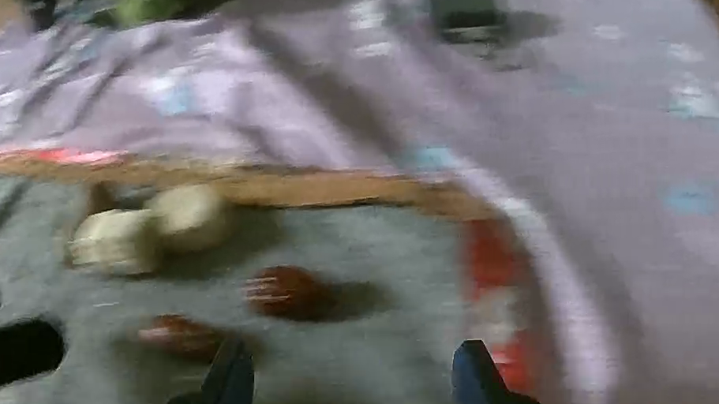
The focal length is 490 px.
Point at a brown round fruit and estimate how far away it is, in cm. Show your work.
Position in the image: (286, 290)
Endpoints: (246, 285), (330, 298)
Apparent span = √((330 - 246)² + (298 - 285)²) = 85 px
Real span ≈ 3.1 cm
Distance from the camera = focal length · real span / apparent span = 490 · 3.1 / 85 = 17.9 cm
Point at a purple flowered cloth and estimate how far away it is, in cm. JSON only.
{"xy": [627, 151], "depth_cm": 21.1}
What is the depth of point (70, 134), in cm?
29.1
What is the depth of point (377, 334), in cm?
16.5
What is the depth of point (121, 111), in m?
0.298
